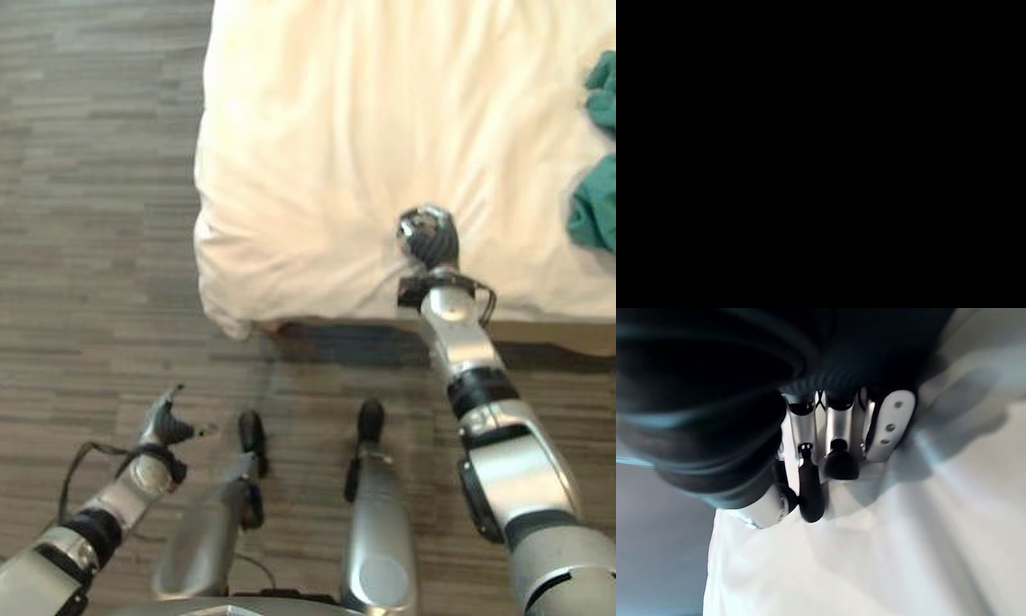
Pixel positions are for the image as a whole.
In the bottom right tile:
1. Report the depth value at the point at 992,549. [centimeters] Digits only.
7.8
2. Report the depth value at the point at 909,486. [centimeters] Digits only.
10.5
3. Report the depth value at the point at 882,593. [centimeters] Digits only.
10.9
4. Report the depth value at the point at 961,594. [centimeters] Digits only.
8.2
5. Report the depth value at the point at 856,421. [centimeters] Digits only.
12.8
